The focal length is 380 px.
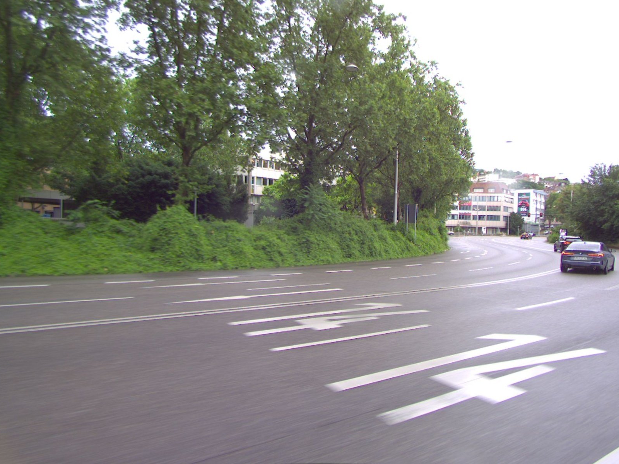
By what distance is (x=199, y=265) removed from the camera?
716 inches

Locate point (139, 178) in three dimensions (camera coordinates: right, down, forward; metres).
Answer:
(-13.28, -4.05, 30.50)

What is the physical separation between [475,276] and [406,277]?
8.76ft

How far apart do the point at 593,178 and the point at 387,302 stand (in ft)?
204

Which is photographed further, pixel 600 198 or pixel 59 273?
pixel 600 198

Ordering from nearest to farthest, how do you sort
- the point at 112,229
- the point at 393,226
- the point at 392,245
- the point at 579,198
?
the point at 112,229 < the point at 392,245 < the point at 393,226 < the point at 579,198

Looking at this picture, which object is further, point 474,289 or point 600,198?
point 600,198

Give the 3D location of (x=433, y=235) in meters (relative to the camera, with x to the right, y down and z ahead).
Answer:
(12.49, 0.34, 37.69)

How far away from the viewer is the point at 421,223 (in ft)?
128

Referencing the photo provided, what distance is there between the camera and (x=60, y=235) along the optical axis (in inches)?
725

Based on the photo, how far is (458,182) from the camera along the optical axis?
45499mm

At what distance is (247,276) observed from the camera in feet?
47.3

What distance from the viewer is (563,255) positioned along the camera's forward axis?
16.6 metres

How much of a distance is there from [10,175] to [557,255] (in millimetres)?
25644

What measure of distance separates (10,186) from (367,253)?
19847mm

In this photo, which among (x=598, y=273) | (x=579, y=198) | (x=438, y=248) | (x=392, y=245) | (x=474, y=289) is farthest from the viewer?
(x=579, y=198)

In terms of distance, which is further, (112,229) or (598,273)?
(112,229)

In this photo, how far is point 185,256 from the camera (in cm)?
1822

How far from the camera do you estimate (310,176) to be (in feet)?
84.8

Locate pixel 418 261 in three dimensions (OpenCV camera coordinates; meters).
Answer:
(6.52, 1.67, 22.42)

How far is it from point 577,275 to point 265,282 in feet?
40.7

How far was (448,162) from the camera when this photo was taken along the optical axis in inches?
1697

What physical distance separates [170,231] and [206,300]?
10.3 m
